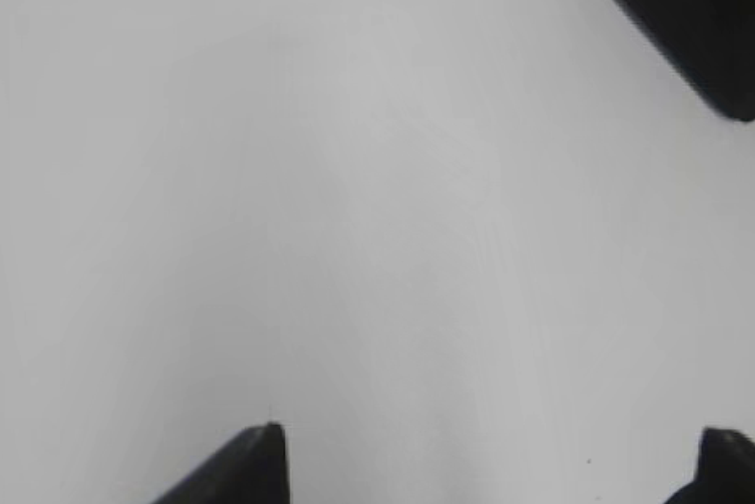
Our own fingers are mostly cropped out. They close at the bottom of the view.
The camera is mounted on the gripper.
For alignment with the bag located at (752, 10), what lateral step should the arm take? Reply in plain English.
The off-center distance of the bag located at (752, 10) from the gripper centerline is 117 mm to the right.
What's the z-distance of the bag located at (752, 10) from the camera? Reply in plain English.
From the viewpoint of this photo, the bag located at (752, 10) is 350 mm away.
by how far is the bag located at (752, 10) above or below the gripper axis in the wrist cam image
Reply in plain English.
From the hand camera's perspective, the bag located at (752, 10) is offset from the gripper centerline by 54 mm up.
